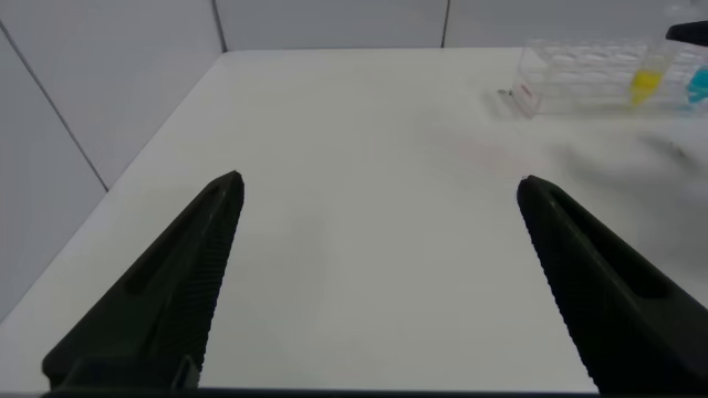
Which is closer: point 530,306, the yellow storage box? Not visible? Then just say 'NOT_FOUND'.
NOT_FOUND
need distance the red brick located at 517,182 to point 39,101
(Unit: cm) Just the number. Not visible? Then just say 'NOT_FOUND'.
NOT_FOUND
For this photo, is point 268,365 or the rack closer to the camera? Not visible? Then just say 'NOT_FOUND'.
point 268,365
